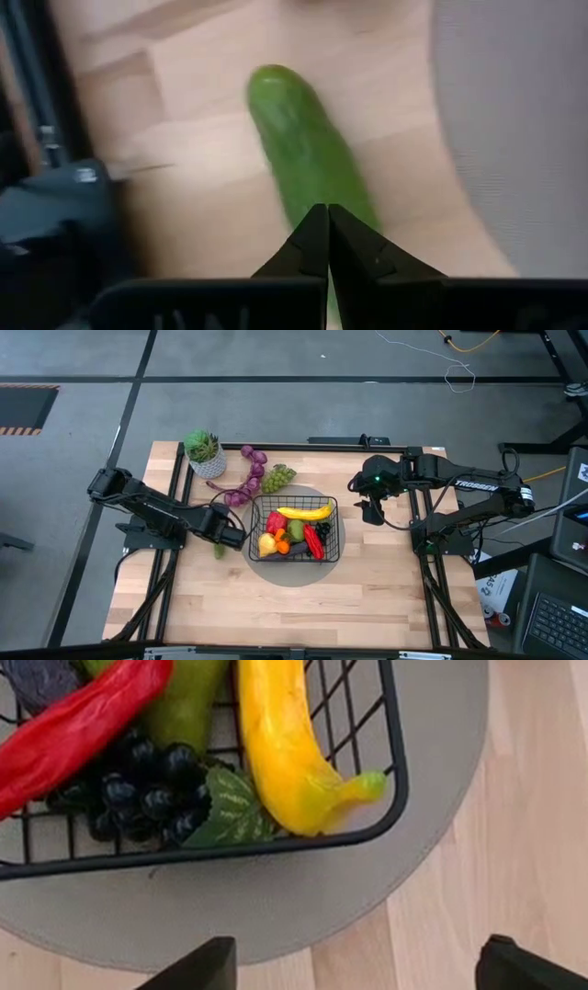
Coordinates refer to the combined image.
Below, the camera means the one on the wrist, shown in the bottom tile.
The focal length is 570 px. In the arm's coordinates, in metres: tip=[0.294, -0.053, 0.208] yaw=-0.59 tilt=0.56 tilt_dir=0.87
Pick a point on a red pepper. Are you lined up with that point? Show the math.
Red pepper: at (58, 721)
Going straight down, the gripper lands at: (293, 980)
Offset right in the image ≈ -0.113 m
Offset up in the image ≈ 0.116 m
Image right, in the arm's axes = (cos(yaw), sin(yaw)) = (cos(-0.59), sin(-0.59)) = (0.831, -0.556)
Image up, in the arm's axes = (-sin(yaw), cos(yaw)) = (0.556, 0.831)
Move = offset right × image right + offset up × image up = -0.113 × (0.831, -0.556) + 0.116 × (0.556, 0.831) = (-0.029, 0.159) m
Target = tip + move = (0.294, -0.053) + (-0.029, 0.159) = (0.265, 0.106) m
Length of the move = √((-0.029)² + 0.159²) = 0.162 m
Lined up (within 0.02 m)? 0.162 ≥ 0.02, so no
